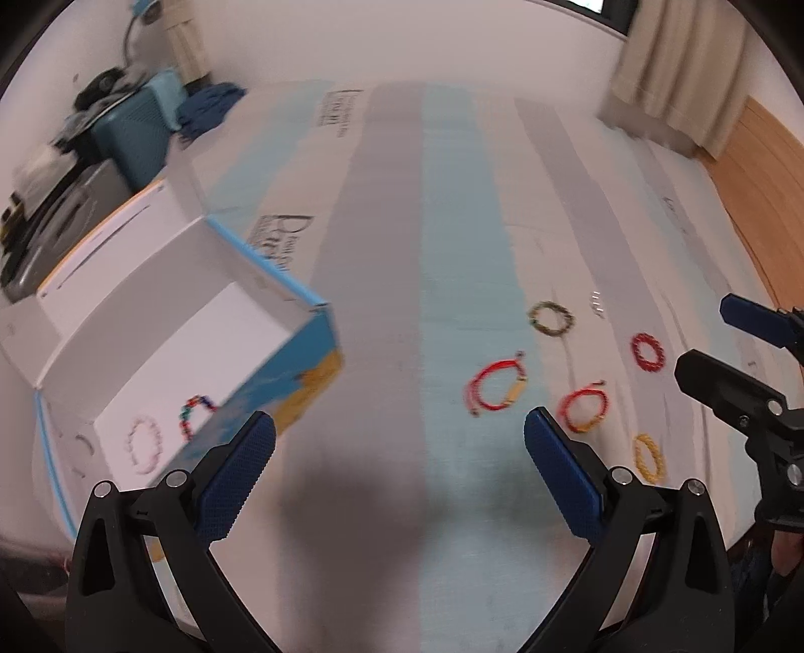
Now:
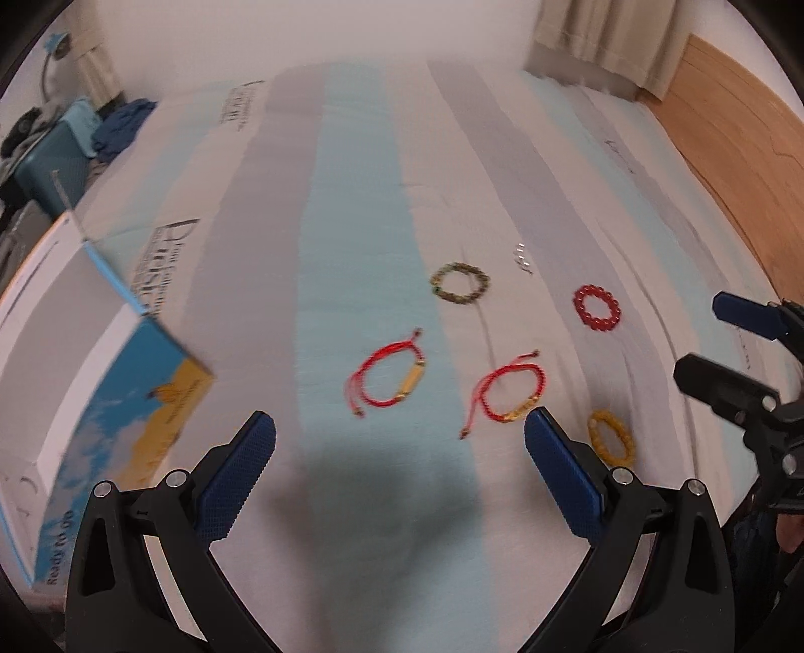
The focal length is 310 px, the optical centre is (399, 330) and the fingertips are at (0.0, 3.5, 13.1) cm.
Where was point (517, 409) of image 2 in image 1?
[588, 424]
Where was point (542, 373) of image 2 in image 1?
[606, 399]
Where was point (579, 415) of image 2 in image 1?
[628, 435]
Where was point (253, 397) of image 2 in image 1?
[380, 390]
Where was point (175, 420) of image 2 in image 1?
[302, 403]
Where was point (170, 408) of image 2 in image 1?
[304, 391]
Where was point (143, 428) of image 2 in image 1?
[277, 407]
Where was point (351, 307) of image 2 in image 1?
[468, 325]
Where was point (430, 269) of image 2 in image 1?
[528, 304]
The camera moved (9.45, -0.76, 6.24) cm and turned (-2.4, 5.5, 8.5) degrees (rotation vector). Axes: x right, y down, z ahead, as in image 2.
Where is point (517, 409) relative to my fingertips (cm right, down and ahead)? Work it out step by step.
Same point in image 1: (588, 424)
Lens distortion: too large to triangulate
Depth: about 26.2 cm
Right of the camera: about 10.8 cm
Down from the camera: about 7.2 cm
From the fingertips = (right, down, depth) - fingertips = (10.8, 7.2, 26.2) - (0.0, 3.5, 13.1) = (10.8, 3.7, 13.1) cm
If I closed now, would that point be between the fingertips? no
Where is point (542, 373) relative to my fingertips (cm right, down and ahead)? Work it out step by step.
Same point in image 1: (606, 399)
Lens distortion: too large to triangulate
Depth: about 28.0 cm
Right of the camera: about 14.2 cm
Down from the camera: about 4.3 cm
From the fingertips = (right, down, depth) - fingertips = (14.2, 4.3, 28.0) - (0.0, 3.5, 13.1) = (14.2, 0.8, 14.9) cm
If I closed now, would that point be between the fingertips? no
